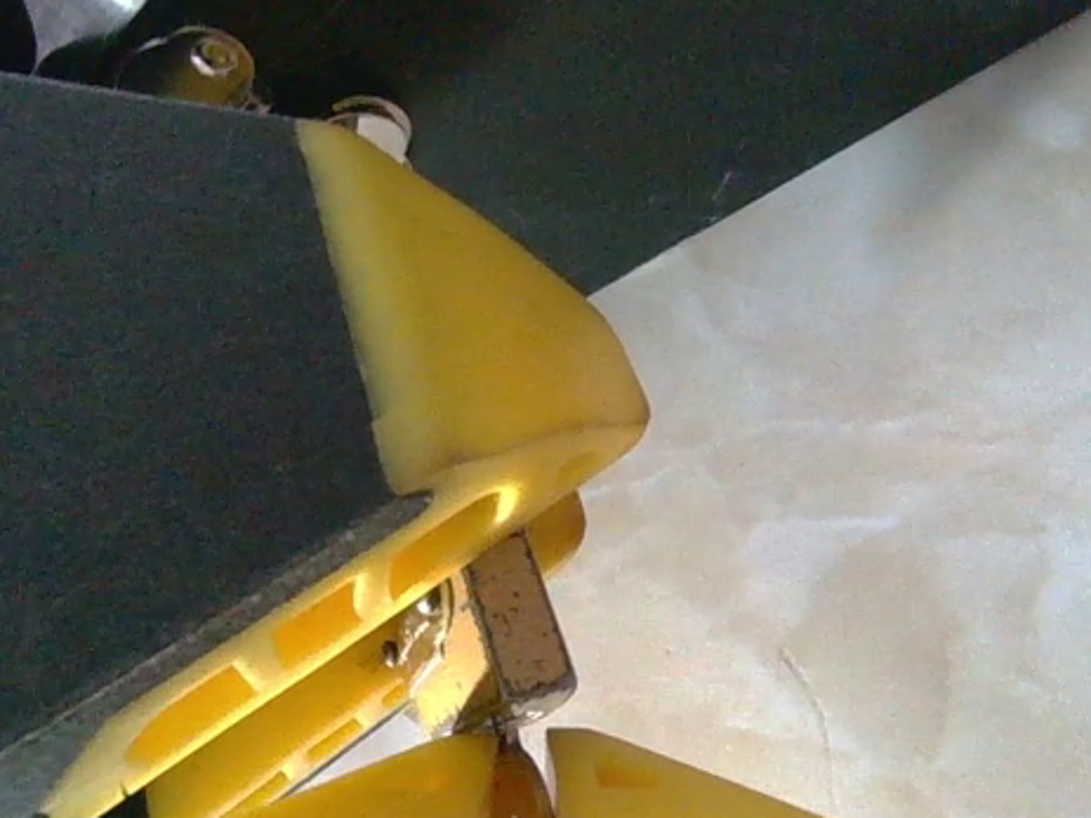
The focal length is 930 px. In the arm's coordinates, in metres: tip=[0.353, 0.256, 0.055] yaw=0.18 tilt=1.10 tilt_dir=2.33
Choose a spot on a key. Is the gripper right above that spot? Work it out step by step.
Key: at (521, 812)
Where the gripper would land: (515, 775)
Gap right in the picture ≈ 0.004 m
Gap up in the picture ≈ -0.004 m
Picture right, in the arm's axes = (cos(yaw), sin(yaw)) = (cos(0.18), sin(0.18)) = (0.984, 0.179)
Picture up, in the arm's axes = (-sin(yaw), cos(yaw)) = (-0.179, 0.984)
Move = gap right × picture right + gap up × picture up = 0.004 × (0.984, 0.179) + (-0.004) × (-0.179, 0.984) = (0.005, -0.003) m
Target = tip + move = (0.353, 0.256) + (0.005, -0.003) = (0.358, 0.253) m
Distance to move = √(0.005² + (-0.003)²) = 0.006 m
Lined up (within 0.02 m)? 0.006 < 0.02, so yes
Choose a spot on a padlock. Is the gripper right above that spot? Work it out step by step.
Padlock: at (526, 640)
Where the gripper would land: (515, 775)
Gap right in the picture ≈ 0.011 m
Gap up in the picture ≈ 0.011 m
Picture right, in the arm's axes = (cos(yaw), sin(yaw)) = (cos(0.18), sin(0.18)) = (0.984, 0.179)
Picture up, in the arm's axes = (-sin(yaw), cos(yaw)) = (-0.179, 0.984)
Move = gap right × picture right + gap up × picture up = 0.011 × (0.984, 0.179) + 0.011 × (-0.179, 0.984) = (0.009, 0.013) m
Target = tip + move = (0.353, 0.256) + (0.009, 0.013) = (0.362, 0.269) m
Distance to move = √(0.009² + 0.013²) = 0.016 m
Lined up (within 0.02 m)? 0.016 < 0.02, so yes
